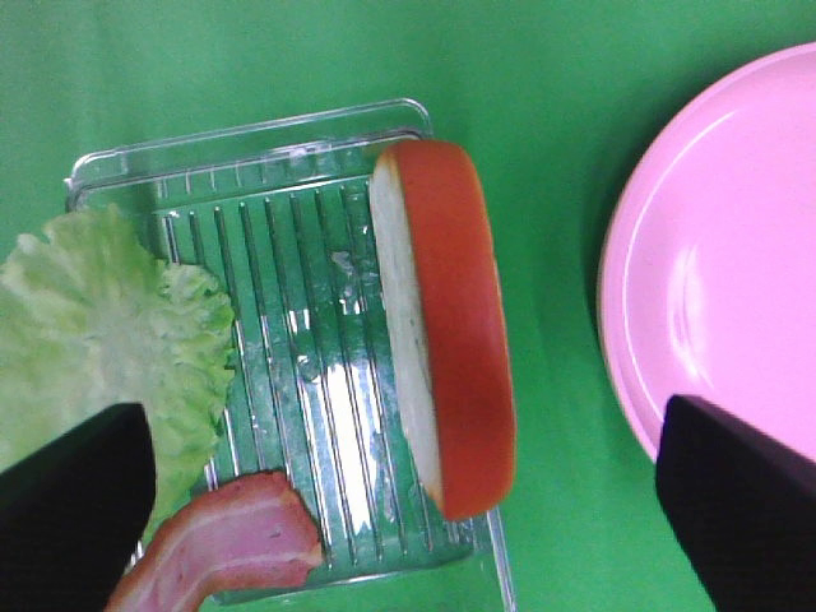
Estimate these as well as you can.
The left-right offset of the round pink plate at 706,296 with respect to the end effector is 130 mm to the right.
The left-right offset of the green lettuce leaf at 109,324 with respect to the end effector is 106 mm to the left.
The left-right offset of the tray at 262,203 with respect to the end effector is 60 mm to the left.
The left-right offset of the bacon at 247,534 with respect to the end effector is 66 mm to the left.
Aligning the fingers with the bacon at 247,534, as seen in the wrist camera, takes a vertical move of 126 mm down.
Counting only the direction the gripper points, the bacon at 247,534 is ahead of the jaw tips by 113 mm.
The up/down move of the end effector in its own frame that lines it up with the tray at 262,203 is 6 mm up.
